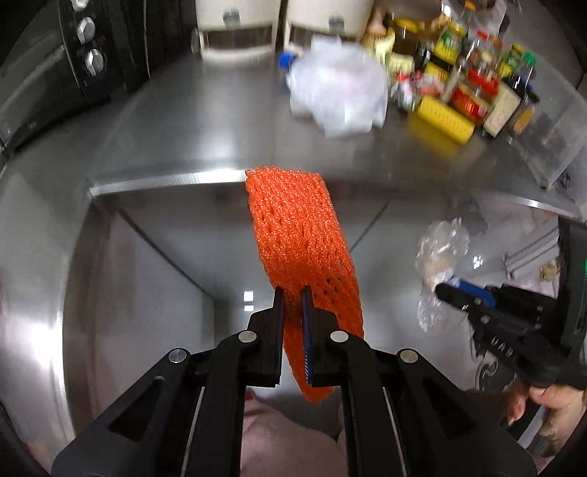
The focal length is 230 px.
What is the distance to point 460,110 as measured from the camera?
0.953 ft

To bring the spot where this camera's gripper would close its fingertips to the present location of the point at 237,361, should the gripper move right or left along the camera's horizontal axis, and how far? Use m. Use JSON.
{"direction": "left", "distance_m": 0.017}

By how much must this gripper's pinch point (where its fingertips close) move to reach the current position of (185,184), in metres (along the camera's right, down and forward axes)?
(-0.093, -0.080, 0.046)

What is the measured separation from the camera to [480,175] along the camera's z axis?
0.24 metres

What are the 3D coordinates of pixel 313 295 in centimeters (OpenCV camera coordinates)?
(1.0, 3.0, 11.2)

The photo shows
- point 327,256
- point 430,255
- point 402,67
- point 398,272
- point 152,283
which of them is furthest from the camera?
point 398,272

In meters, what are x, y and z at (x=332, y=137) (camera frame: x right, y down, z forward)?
(0.041, -0.104, 0.217)

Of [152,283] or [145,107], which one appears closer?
[145,107]

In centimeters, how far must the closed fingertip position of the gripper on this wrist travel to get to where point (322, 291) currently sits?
2.4

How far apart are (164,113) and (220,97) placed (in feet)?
0.24

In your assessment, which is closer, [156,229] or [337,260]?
[337,260]

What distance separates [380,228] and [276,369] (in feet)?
1.06

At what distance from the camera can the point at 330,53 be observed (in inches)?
7.12

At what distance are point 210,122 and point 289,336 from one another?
22.2 centimetres

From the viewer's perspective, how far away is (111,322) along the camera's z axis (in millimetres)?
201

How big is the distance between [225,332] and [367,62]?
0.91m

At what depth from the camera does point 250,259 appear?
44.2 cm

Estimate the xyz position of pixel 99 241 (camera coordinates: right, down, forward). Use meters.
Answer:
(-0.223, 0.006, 0.190)

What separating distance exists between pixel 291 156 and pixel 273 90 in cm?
13.9

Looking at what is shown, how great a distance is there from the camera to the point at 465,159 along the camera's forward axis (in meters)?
0.25

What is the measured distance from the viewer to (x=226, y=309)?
2.756ft

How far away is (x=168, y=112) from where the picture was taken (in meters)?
0.22

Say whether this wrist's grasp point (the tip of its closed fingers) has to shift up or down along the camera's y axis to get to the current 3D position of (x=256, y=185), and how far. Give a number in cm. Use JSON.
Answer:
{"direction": "up", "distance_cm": 6.4}

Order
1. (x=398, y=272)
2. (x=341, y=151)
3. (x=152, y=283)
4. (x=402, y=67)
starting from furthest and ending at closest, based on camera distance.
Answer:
(x=398, y=272), (x=152, y=283), (x=402, y=67), (x=341, y=151)

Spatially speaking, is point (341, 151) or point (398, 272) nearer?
point (341, 151)

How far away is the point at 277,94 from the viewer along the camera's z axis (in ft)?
0.82
